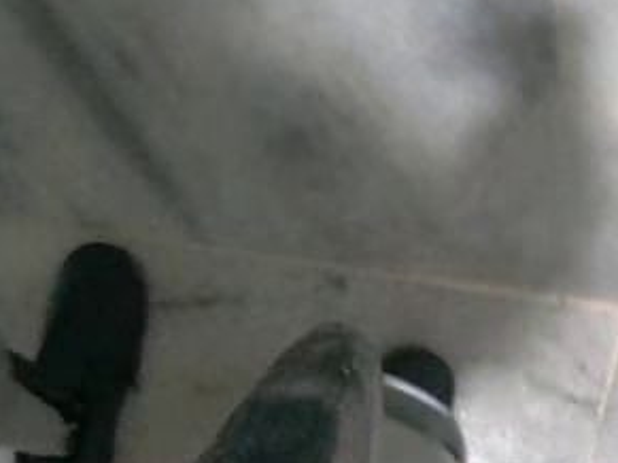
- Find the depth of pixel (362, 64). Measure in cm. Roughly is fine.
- Looks like 64 cm.
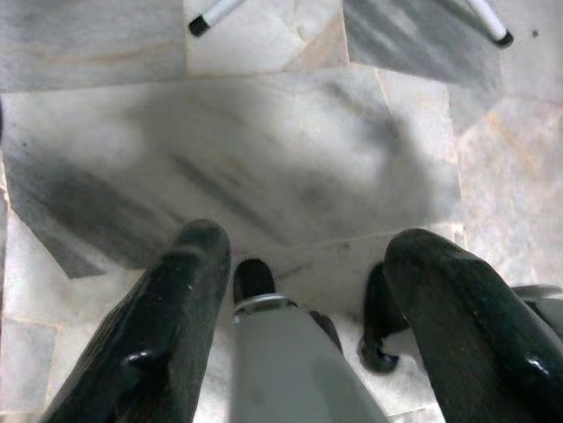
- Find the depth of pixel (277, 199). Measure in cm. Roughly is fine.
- Looks like 64 cm.
